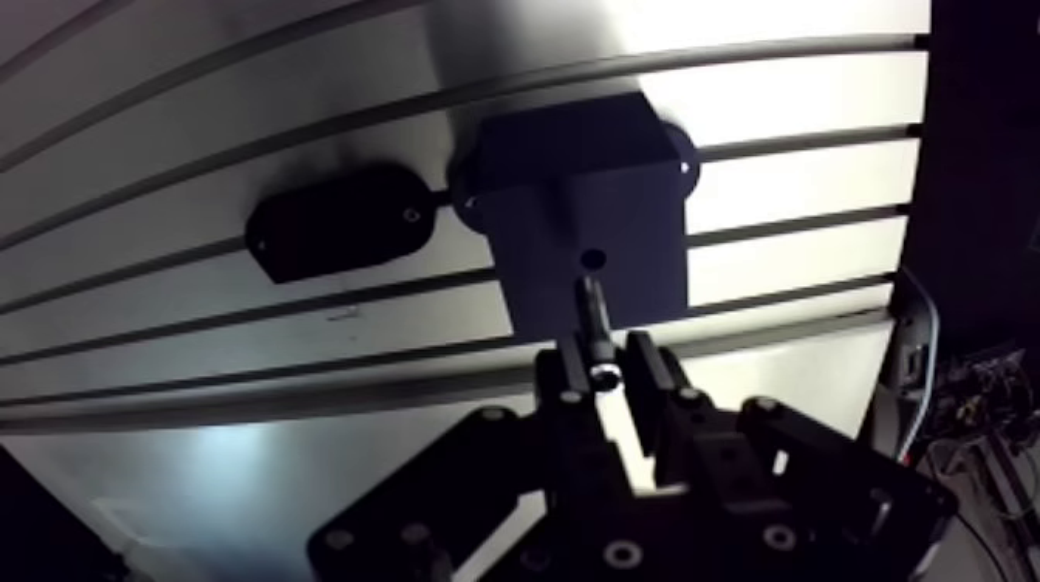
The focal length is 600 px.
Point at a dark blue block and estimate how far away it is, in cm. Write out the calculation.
Pixel: (596, 232)
Edge pixels: (482, 234), (685, 201)
Size in the image = √((685 - 482)² + (234 - 201)²) = 206 px
Real size ≈ 7.6 cm
Depth = focal length · real size / size in the image = 600 · 7.6 / 206 = 22.1 cm
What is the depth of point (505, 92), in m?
0.257
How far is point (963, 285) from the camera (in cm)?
144.4
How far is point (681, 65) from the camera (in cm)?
24.4
